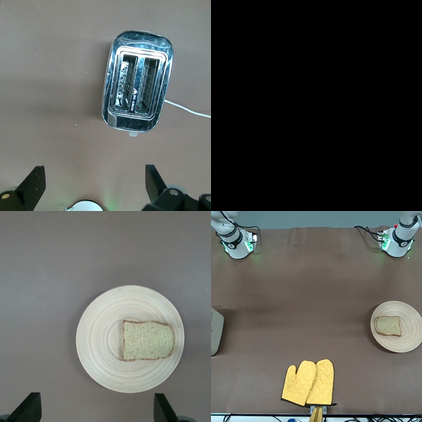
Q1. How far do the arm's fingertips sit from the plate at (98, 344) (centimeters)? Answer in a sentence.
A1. Measured at the fingertips, my distance to the plate at (98, 344) is 39.2 centimeters.

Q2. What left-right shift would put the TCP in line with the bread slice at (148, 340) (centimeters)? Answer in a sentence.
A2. The sideways correction needed to align the end effector with the bread slice at (148, 340) is 11.8 centimeters to the right.

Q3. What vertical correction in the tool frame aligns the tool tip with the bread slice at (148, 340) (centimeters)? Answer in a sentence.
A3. In the gripper frame, the vertical correction needed to align with the bread slice at (148, 340) is 0.4 centimeters up.

